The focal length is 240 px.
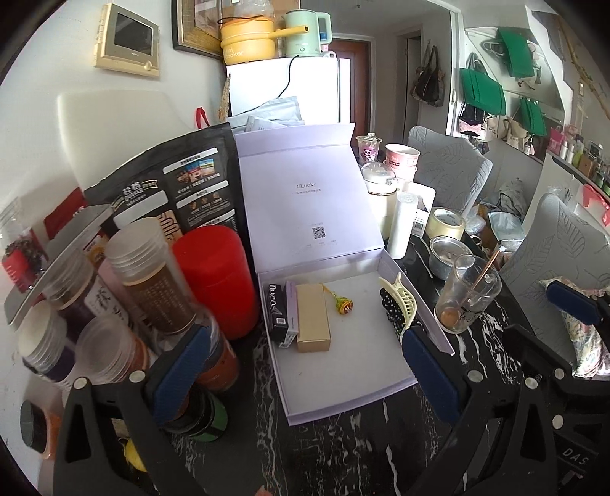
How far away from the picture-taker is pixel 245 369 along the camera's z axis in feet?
0.978

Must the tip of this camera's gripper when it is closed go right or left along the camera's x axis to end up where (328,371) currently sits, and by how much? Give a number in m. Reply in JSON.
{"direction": "right", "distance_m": 0.033}

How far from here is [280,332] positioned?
27.7 centimetres

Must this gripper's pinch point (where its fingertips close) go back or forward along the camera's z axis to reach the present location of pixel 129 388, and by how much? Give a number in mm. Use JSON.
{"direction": "back", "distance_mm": 76}

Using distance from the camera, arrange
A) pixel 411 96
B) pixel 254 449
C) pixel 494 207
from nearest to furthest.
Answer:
pixel 254 449 → pixel 494 207 → pixel 411 96

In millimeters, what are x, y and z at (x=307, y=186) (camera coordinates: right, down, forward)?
(6, -128, 400)

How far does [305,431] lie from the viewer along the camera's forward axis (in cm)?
23.2

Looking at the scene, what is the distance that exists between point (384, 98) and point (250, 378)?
142.00 inches

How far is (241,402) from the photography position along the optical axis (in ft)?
0.855

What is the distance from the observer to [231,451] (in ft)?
0.678

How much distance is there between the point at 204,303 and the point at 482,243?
203.6 cm

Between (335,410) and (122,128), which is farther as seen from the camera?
(122,128)

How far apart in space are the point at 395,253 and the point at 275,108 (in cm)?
43.5

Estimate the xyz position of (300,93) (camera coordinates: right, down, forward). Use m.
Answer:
(-0.015, -0.665, 0.777)

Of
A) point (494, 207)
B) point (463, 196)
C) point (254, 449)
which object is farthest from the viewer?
point (494, 207)

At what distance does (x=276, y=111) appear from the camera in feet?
1.597

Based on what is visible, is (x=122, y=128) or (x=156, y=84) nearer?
(x=122, y=128)

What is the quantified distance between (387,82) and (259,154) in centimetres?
324.3

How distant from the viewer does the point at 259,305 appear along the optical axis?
1.203ft

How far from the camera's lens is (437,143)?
69.1 centimetres

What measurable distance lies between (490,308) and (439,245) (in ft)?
0.565

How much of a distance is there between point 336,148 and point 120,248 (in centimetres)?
40.9

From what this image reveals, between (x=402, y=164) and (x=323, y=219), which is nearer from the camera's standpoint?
(x=323, y=219)

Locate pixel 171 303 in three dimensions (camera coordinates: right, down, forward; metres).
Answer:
(-0.119, 0.041, 0.185)

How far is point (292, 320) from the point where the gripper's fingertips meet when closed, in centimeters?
17.6

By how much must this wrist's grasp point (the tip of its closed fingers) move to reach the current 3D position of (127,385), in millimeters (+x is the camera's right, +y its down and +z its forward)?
(-61, 10, -75)

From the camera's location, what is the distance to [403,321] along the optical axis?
11.77 inches
